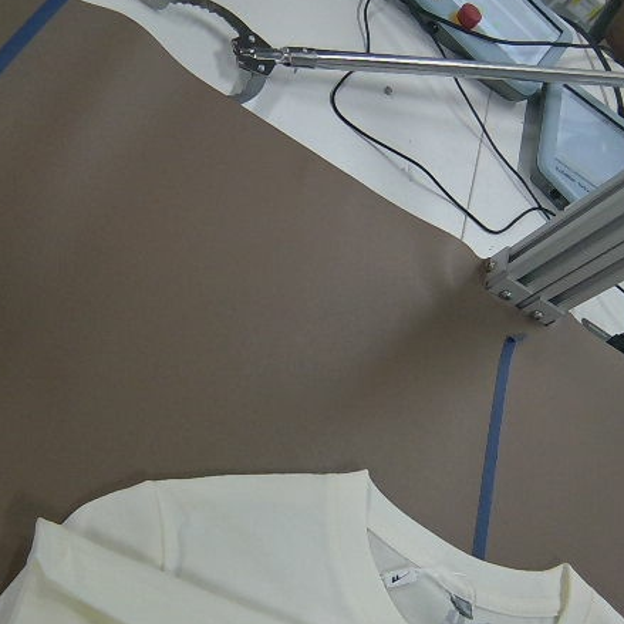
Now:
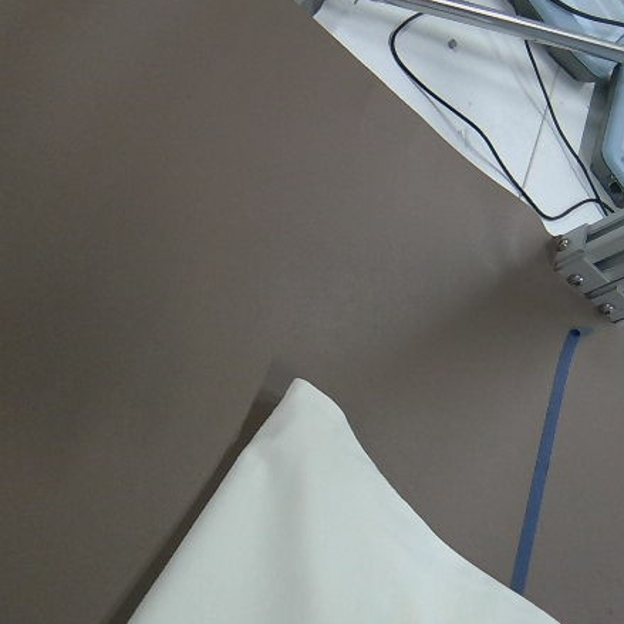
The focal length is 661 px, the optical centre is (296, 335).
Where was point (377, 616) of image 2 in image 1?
[357, 596]
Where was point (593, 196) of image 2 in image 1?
[535, 205]
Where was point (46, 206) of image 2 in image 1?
[55, 310]
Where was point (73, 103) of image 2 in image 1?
[65, 223]
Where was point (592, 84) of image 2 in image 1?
[524, 101]
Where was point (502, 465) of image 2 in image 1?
[454, 461]
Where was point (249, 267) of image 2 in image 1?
[221, 331]
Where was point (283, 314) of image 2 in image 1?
[253, 364]
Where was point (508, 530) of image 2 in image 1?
[464, 515]
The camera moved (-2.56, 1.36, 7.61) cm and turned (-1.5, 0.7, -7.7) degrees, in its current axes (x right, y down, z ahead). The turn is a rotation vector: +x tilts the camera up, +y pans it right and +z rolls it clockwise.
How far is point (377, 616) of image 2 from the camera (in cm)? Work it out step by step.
Same point in image 1: (357, 596)
Lens distortion: small
With the camera's turn undone = (357, 596) rotated by (1.5, -0.7, 7.7) degrees = (314, 581)
Disparity in x = 314 - 377 = -63 px
Pixels from centre = 314 - 296 = 18 px
Depth = (focal length · move right - pixels from centre · move ahead) / disparity = (661 · (-2.56) - 18 · 7.61) / (-63) = (-1692.16 - 136.98) / (-63) = -1829.14 / (-63) = 29.0 cm
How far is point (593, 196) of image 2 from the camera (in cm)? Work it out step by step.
Same point in image 1: (535, 205)
Lens distortion: small
With the camera's turn undone = (535, 205) rotated by (1.5, -0.7, 7.7) degrees = (543, 220)
Disparity in x = 543 - 593 = -50 px
Pixels from centre = 543 - 296 = 247 px
Depth = (focal length · move right - pixels from centre · move ahead) / disparity = (661 · (-2.56) - 247 · 7.61) / (-50) = (-1692.16 - 1879.67) / (-50) = -3571.83 / (-50) = 71.4 cm
